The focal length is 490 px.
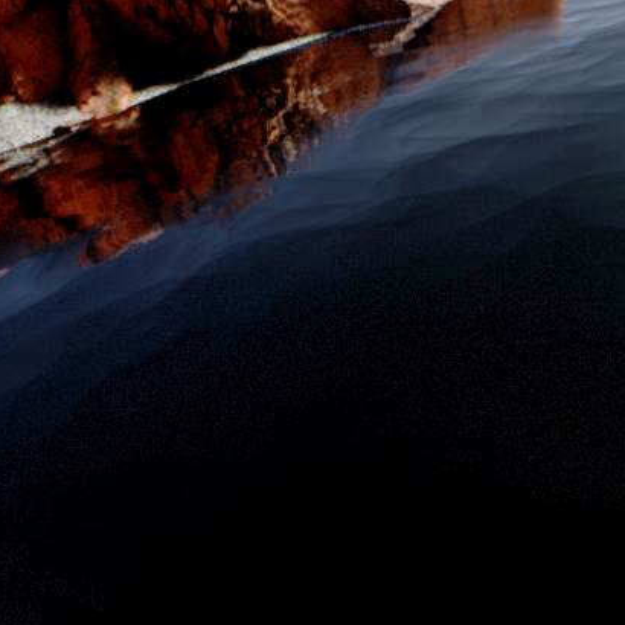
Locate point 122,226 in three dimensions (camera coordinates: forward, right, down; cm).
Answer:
(1804, -687, -302)

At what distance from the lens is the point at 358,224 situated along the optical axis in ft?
44.6

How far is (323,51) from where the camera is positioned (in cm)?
3543

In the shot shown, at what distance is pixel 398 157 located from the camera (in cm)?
1679

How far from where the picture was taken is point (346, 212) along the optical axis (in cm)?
1439

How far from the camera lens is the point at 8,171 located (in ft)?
98.8

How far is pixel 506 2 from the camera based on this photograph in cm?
3334

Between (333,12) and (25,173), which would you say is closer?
(25,173)

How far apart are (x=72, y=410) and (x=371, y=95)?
1971 cm

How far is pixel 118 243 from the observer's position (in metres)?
16.9

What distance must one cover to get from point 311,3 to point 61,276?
116ft

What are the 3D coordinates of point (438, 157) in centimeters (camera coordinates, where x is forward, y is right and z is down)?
(1600, 395, -478)

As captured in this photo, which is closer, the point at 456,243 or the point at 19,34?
the point at 456,243

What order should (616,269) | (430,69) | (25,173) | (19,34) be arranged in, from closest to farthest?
(616,269)
(430,69)
(25,173)
(19,34)

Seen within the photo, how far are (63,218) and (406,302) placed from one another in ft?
52.8

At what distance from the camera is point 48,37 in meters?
40.8

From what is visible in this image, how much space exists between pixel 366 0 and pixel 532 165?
106 feet

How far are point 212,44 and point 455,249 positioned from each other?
3651cm

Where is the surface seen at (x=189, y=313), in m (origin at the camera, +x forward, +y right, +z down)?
(12.01, -3.02, 0.07)

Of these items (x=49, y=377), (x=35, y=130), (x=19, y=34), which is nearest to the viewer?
(x=49, y=377)

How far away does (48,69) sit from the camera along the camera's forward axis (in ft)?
131

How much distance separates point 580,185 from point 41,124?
37513mm

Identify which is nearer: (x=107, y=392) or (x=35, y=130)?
(x=107, y=392)
